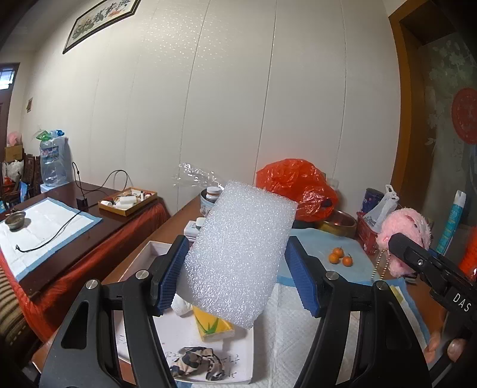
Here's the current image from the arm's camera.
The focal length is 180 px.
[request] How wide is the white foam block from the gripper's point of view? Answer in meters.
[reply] roughly 0.051 metres
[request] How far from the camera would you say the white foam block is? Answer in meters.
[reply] roughly 0.098 metres
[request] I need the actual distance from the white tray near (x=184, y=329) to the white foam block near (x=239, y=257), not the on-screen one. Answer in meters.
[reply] roughly 0.263 metres
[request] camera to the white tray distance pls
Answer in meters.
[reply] roughly 0.247 metres
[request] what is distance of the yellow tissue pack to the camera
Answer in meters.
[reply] roughly 0.221 metres
